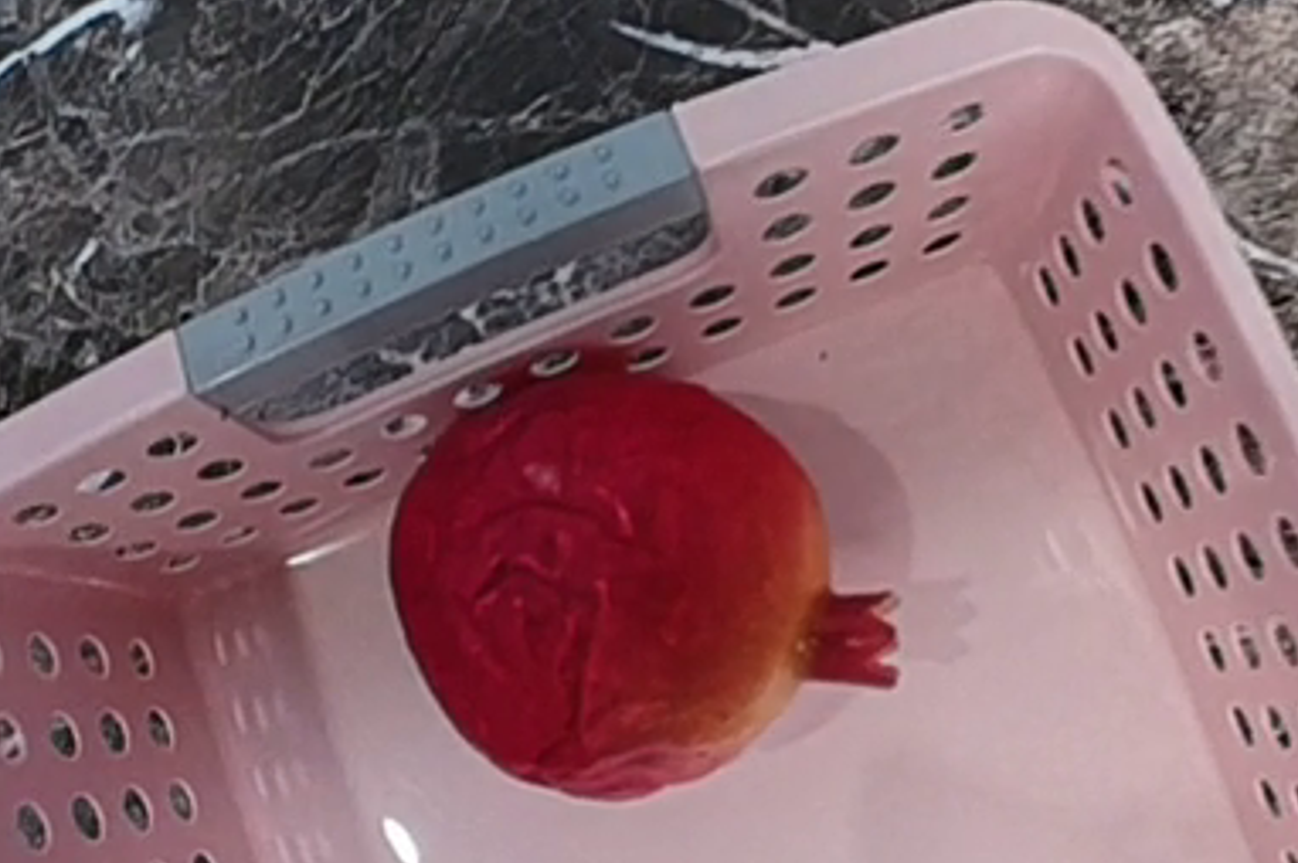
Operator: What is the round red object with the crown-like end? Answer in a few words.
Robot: a pomegranate
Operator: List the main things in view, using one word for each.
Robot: pomegranate, basket
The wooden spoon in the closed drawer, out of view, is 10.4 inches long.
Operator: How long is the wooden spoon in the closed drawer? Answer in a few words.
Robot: 10.4 inches
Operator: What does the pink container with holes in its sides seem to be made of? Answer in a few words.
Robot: plastic
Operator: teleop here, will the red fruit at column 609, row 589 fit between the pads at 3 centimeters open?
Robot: No
